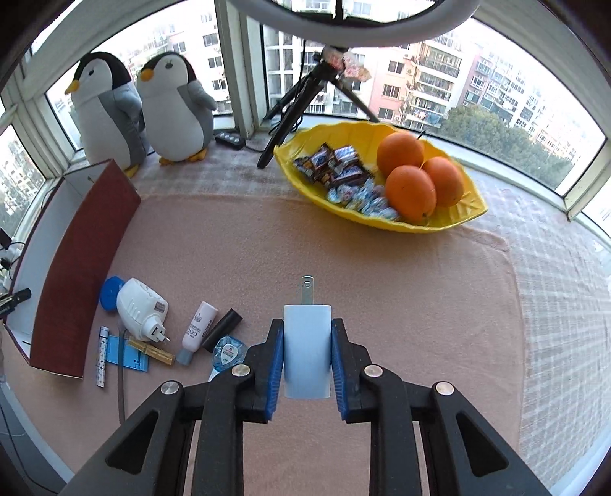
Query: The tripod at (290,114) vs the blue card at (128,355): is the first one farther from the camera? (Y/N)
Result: Y
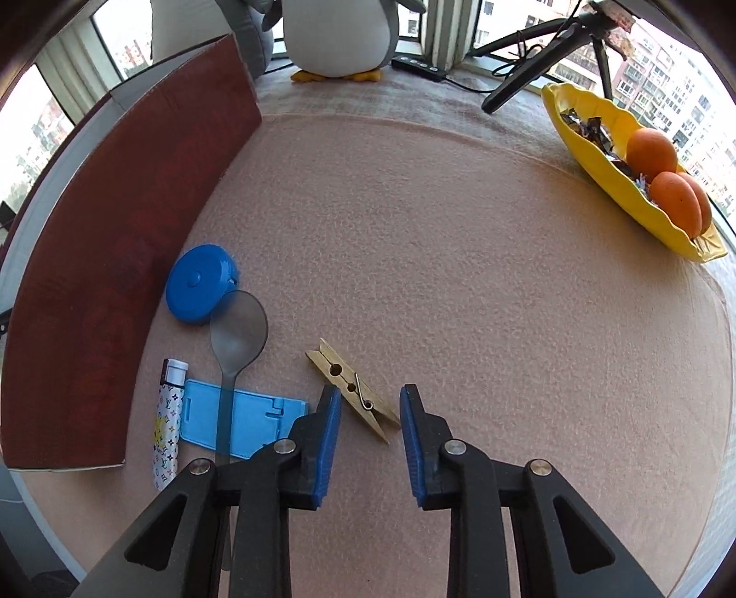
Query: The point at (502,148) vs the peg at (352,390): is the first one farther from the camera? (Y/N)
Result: Y
